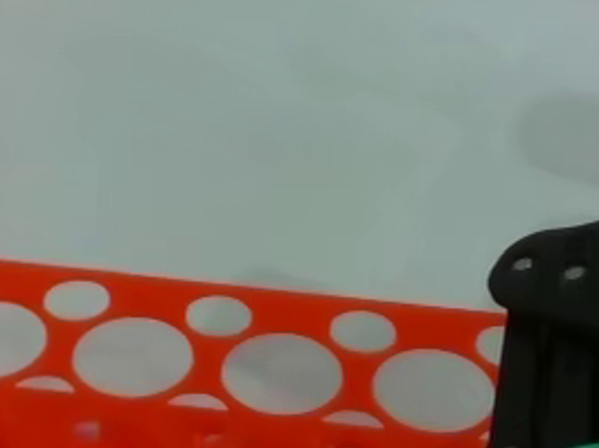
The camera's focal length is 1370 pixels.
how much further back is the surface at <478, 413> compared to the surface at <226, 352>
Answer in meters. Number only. 0.050
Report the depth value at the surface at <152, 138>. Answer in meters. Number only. 0.476
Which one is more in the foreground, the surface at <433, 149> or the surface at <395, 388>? surface at <395, 388>
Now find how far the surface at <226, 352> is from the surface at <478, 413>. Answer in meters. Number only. 0.086
